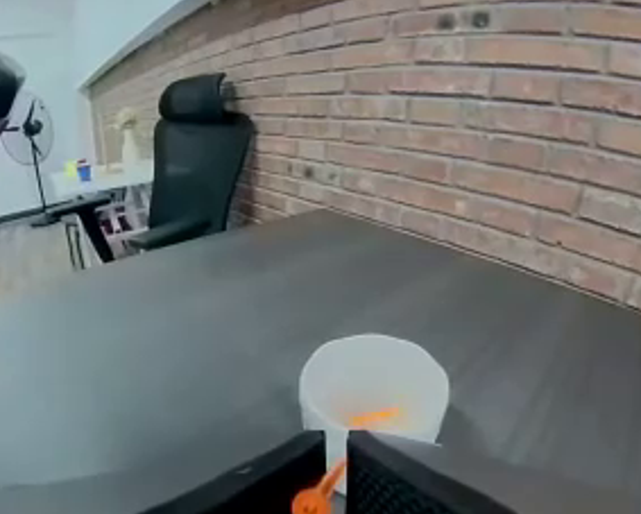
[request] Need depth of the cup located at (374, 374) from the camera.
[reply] approx. 25.2 cm
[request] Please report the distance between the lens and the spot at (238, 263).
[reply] approx. 59.8 cm
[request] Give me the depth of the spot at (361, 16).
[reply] approx. 68.8 cm
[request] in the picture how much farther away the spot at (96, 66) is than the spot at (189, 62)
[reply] approx. 88.1 cm
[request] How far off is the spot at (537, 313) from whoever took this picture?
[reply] approx. 43.5 cm
